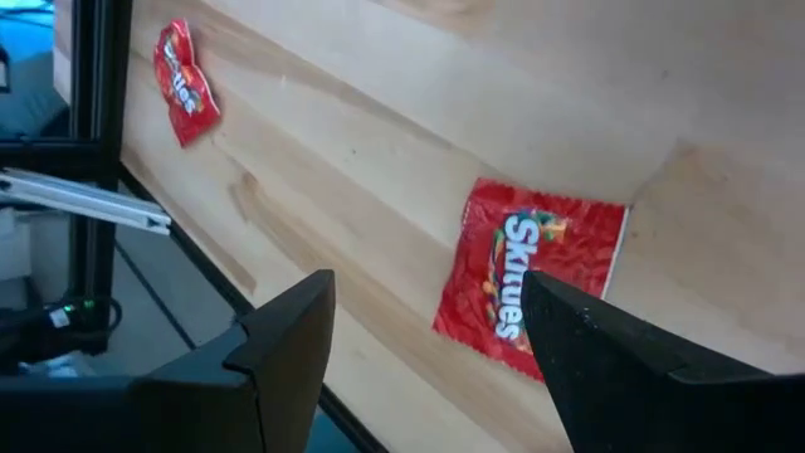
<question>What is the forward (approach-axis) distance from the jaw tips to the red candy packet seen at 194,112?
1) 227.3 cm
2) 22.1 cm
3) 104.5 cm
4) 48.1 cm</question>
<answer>2</answer>
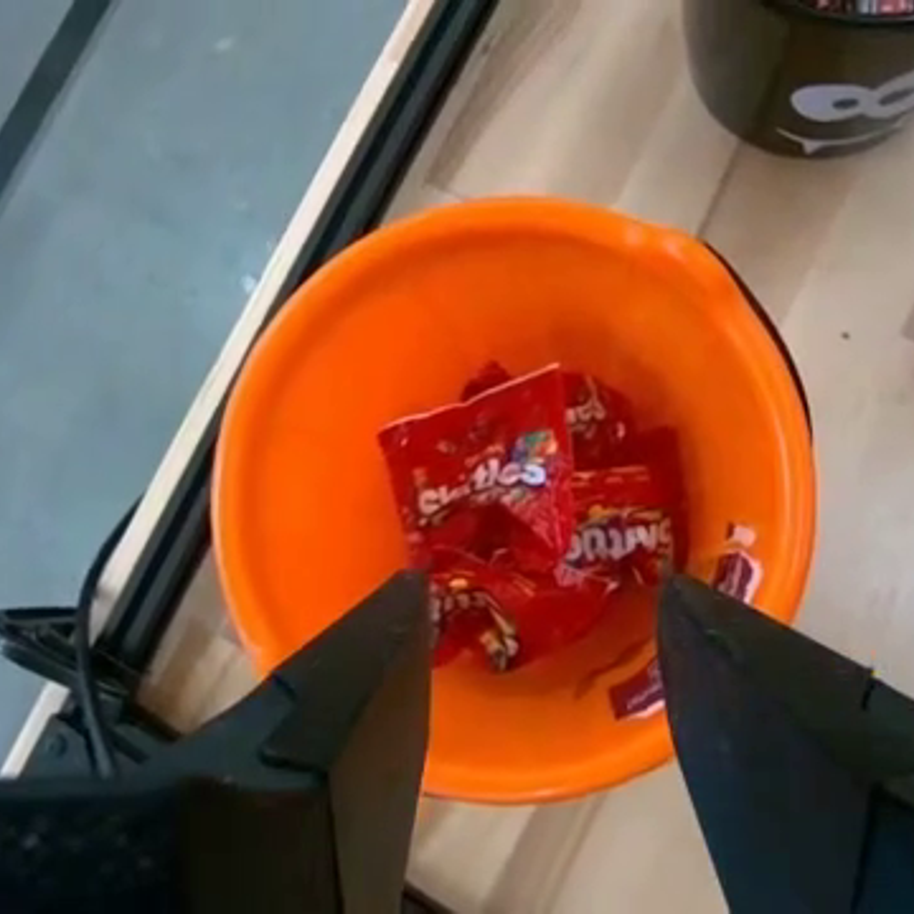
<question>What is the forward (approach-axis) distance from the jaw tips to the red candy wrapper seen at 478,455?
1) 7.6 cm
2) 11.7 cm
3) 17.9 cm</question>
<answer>3</answer>
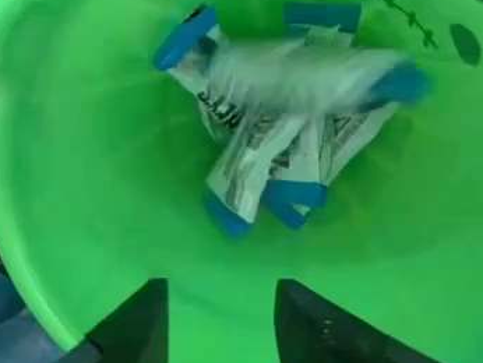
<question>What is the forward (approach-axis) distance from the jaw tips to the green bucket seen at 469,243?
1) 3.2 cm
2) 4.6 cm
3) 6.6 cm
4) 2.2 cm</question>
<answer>2</answer>
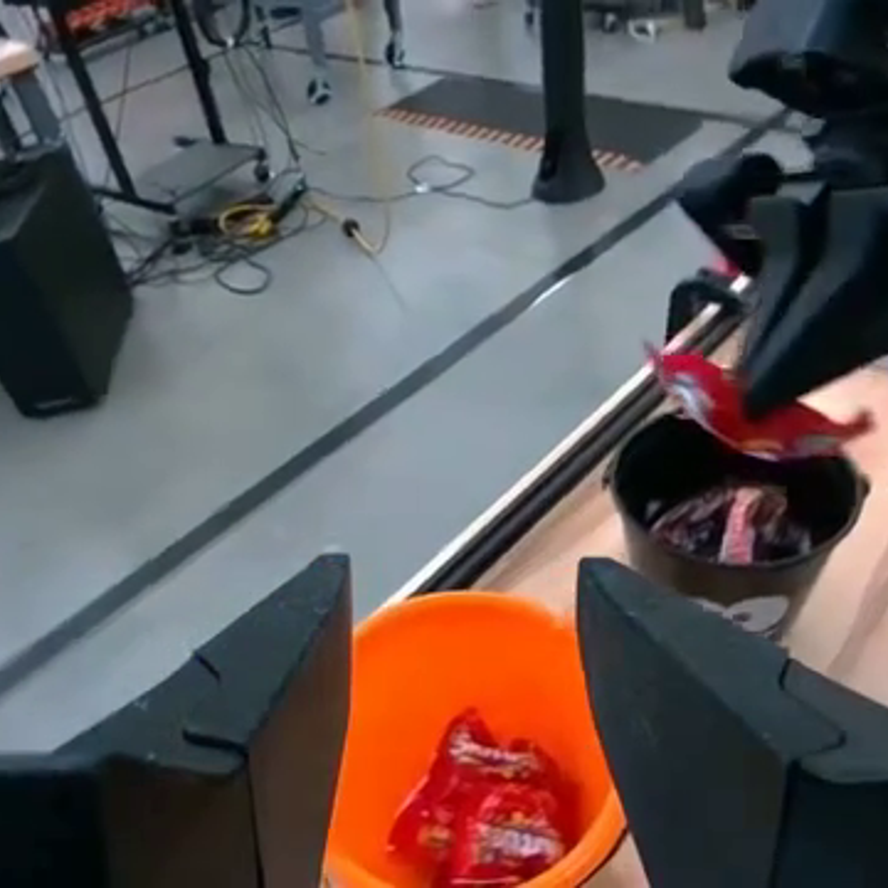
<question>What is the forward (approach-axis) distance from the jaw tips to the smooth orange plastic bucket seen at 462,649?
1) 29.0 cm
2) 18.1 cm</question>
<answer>1</answer>
